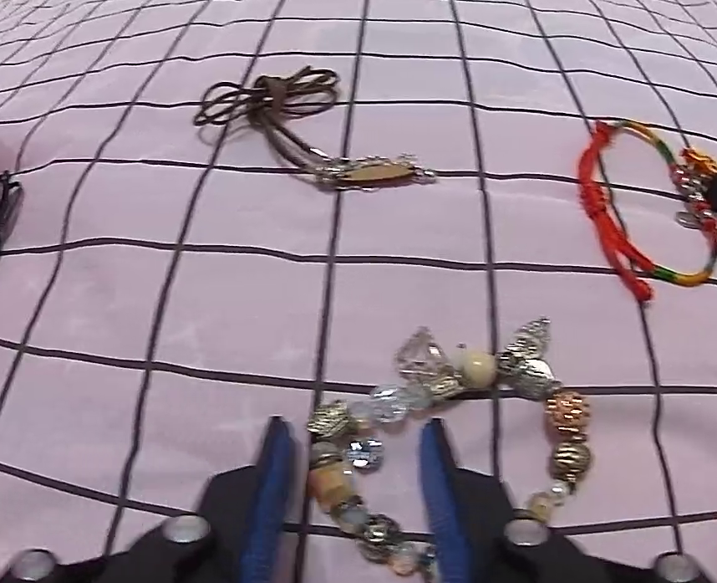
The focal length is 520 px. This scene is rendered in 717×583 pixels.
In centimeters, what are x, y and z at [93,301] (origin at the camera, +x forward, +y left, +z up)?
(13.9, 8.0, -0.3)

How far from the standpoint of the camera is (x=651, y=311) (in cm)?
13.6

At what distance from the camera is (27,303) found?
14.1 cm

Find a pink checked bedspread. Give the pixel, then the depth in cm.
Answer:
[156,267], 14.7 cm

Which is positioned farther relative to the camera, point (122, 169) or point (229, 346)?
point (122, 169)

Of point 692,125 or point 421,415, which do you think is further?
point 692,125

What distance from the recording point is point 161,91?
204 millimetres

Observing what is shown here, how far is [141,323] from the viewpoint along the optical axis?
0.135 metres

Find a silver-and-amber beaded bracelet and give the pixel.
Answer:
[566, 442]

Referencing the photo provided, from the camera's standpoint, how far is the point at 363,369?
12.8cm

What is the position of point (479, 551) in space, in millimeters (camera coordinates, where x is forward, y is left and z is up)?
(76, -20, -43)

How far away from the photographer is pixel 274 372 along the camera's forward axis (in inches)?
5.01

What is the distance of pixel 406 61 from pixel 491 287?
0.123 metres

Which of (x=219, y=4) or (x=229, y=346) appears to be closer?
(x=229, y=346)

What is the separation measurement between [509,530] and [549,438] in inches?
1.76

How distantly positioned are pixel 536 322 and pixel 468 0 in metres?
0.214

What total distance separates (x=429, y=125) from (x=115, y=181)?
0.118m

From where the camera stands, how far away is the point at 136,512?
10.5 cm

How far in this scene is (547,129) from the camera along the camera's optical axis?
0.598 ft
